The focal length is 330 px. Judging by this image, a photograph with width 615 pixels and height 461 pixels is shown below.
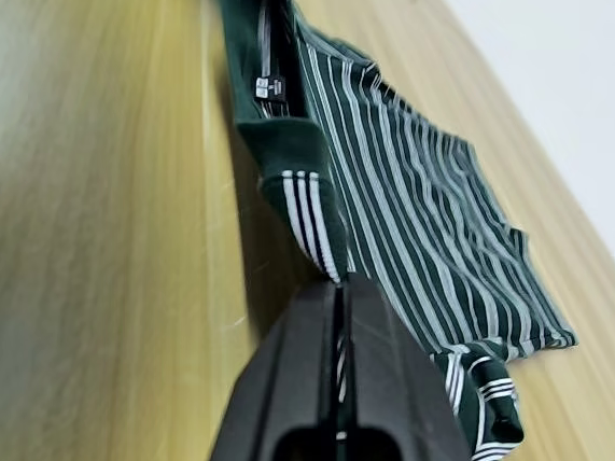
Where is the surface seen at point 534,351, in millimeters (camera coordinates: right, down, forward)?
(202, 108, 282)

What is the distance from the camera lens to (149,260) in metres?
0.138

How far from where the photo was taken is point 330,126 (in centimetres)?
24.9

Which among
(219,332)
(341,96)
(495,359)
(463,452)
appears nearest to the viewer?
(463,452)

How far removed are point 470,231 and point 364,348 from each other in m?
0.297

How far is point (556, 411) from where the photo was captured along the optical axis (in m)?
0.266

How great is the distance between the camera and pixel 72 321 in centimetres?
11.1

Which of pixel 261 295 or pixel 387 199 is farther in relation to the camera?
pixel 387 199

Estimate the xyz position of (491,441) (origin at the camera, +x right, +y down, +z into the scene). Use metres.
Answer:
(0.102, 0.117, 0.173)

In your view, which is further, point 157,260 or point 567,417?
point 567,417

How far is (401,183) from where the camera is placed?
0.283 meters

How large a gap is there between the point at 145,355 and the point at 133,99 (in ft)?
0.441

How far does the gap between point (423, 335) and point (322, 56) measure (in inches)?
9.45

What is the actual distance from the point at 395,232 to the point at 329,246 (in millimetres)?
163

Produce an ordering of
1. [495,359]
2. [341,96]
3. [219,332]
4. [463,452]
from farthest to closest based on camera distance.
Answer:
[341,96], [495,359], [219,332], [463,452]

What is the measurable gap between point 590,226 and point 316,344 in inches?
29.16

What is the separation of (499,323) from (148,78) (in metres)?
0.287

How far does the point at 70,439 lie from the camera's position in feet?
0.320

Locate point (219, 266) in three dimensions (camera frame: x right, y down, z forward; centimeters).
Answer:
(-4.2, 1.7, 15.5)

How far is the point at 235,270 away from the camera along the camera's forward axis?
0.519ft

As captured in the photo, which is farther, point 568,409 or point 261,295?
point 568,409

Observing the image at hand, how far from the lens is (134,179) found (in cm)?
15.4

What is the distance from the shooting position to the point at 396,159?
0.297 m
